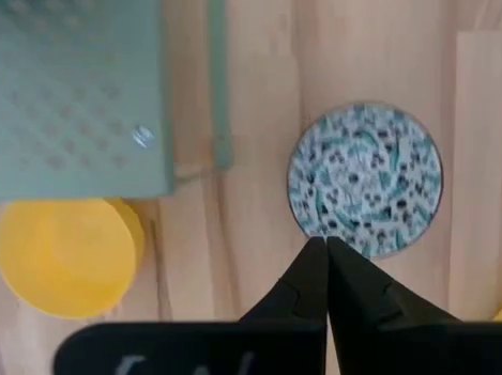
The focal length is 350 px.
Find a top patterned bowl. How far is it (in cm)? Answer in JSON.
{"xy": [365, 171], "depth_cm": 30.8}
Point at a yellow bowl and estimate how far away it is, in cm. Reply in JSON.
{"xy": [69, 246], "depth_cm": 33.0}
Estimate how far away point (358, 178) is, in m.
0.310
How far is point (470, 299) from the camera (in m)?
0.339
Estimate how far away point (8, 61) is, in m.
0.159
